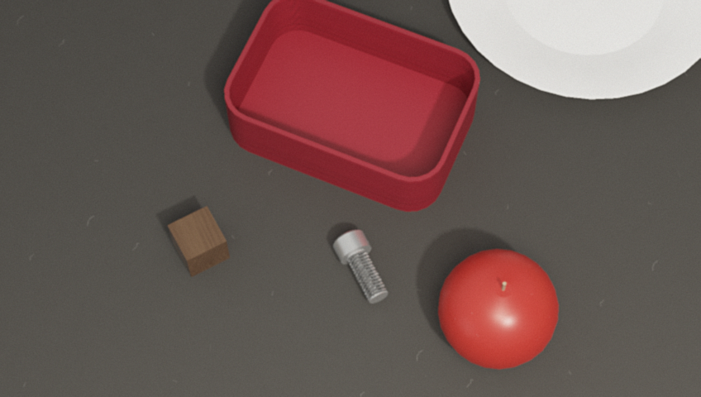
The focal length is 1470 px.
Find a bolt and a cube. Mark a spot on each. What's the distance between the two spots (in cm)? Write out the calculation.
Bolt: at (360, 263), depth ≈ 106.8 cm
Cube: at (198, 241), depth ≈ 106.2 cm
Difference in the image plane ≈ 11.9 cm
Depth difference = 106.8 − 106.2 = 0.6 cm
Distance = √(difference in the image plane² + depth difference²) = √(11.9² + 0.6²) = 11.9 cm
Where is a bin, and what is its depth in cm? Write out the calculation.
Location: (352, 101)
Edge pixels: (240, 56), (462, 142)
Size in the image = √((462 − 240)² + (142 − 56)²) = 238 px
Actual size ≈ 17.9 cm
Distance = focal length × actual size ÷ size in the image = 1470 × 17.9 ÷ 238 = 110.6 cm
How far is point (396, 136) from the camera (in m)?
1.13
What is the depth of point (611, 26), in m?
1.17
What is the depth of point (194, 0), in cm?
118.5
